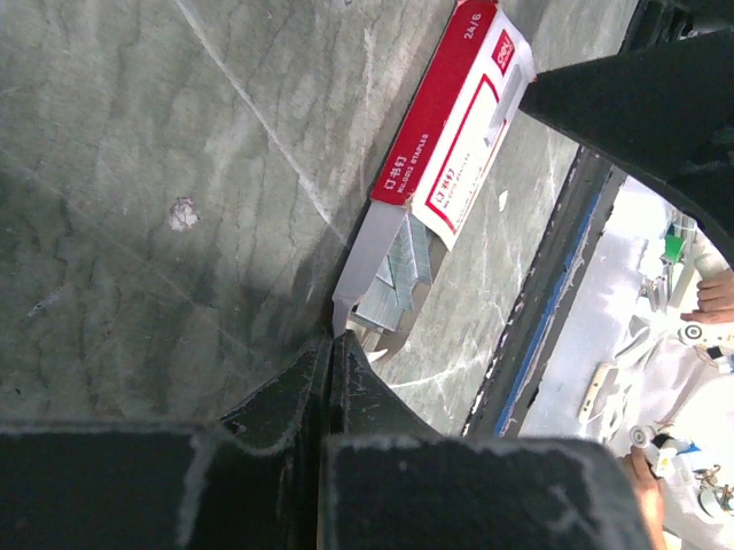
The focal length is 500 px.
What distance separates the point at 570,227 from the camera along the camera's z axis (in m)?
0.32

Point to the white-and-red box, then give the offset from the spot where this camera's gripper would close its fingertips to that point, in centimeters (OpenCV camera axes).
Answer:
(457,115), offset (3.6, -6.5, -0.3)

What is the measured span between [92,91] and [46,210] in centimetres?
2.1

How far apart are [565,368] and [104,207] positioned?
44.4 cm

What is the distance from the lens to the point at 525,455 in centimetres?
3.3

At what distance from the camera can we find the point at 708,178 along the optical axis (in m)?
0.16

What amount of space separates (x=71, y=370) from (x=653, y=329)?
1.18 m

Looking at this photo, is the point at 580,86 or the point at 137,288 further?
the point at 580,86

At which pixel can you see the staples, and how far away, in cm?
(397, 275), 15.3 cm

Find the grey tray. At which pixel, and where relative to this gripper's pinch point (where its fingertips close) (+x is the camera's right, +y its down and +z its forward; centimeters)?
[371,246], offset (1.0, -2.7, -0.4)

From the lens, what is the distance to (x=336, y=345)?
0.12 meters

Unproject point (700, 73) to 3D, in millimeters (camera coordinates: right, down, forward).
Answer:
(110, -67, 165)

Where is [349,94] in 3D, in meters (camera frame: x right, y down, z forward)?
(-0.005, -0.046, 0.127)

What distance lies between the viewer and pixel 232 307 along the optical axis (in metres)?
0.12

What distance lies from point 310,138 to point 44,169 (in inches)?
2.36

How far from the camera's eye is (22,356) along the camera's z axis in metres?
0.09

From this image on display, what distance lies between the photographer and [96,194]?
0.09m

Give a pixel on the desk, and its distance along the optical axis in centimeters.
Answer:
[135, 172], 9.1 centimeters

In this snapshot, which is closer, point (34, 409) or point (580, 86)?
point (34, 409)

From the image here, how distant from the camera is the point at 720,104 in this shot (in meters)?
0.16

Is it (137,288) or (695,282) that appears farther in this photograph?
(695,282)
